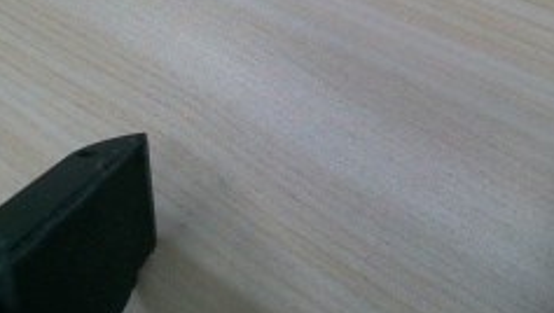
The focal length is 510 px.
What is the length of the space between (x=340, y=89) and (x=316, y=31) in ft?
0.056

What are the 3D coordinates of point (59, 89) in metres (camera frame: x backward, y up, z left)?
(-0.121, 0.016, 0.049)

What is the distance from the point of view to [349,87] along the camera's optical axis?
4.48 inches

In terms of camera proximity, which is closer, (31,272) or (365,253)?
(31,272)

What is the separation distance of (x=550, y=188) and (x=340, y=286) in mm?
48

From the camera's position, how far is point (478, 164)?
10.4cm

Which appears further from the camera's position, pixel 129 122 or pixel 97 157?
pixel 129 122

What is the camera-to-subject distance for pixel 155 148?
0.114 metres

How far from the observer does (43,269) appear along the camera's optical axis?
6.0 centimetres

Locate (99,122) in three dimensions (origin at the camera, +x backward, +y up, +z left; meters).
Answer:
(-0.117, 0.008, 0.039)

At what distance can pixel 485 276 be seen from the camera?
96 millimetres

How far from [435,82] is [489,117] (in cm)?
1.4

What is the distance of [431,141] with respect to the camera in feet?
0.350

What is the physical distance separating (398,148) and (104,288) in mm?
63

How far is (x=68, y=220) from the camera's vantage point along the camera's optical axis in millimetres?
63

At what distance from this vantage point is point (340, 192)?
10.5 cm

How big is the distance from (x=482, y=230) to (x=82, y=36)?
10.2cm

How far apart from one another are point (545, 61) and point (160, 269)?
9.6 cm

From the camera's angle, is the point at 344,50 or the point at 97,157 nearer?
the point at 97,157

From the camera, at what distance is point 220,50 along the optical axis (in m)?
0.121

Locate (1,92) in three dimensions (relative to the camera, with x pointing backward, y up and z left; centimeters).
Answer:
(-12.3, 1.5, 6.2)
